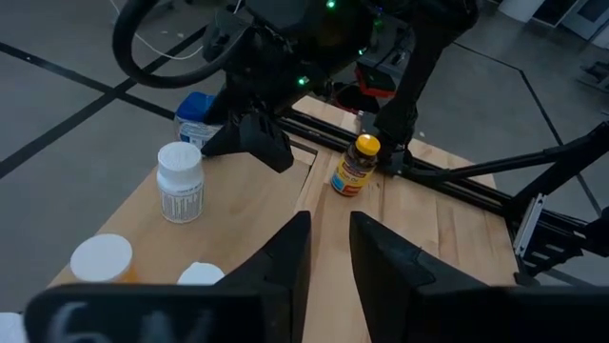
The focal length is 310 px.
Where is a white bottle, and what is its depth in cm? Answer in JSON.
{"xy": [181, 171], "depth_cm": 31.4}
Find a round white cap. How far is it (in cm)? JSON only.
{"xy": [100, 261], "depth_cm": 25.6}
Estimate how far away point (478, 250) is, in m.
0.689
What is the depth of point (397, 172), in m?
0.757
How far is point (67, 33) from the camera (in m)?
2.134
